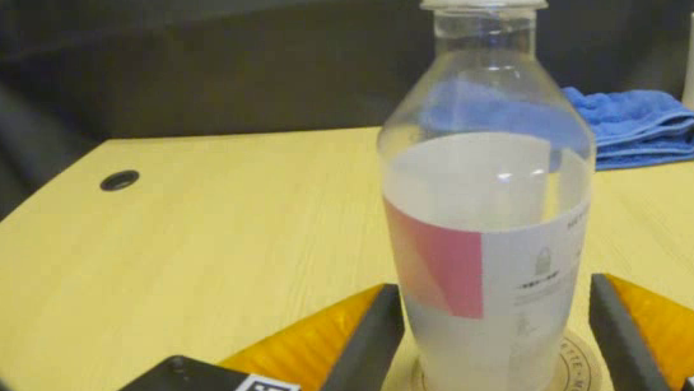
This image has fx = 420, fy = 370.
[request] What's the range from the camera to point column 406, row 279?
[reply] 12.7cm
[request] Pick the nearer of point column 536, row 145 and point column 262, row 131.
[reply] point column 536, row 145
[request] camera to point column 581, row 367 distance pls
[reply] 15.8cm
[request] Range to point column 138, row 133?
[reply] 61.9cm
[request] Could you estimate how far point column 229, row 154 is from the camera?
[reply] 51.9cm
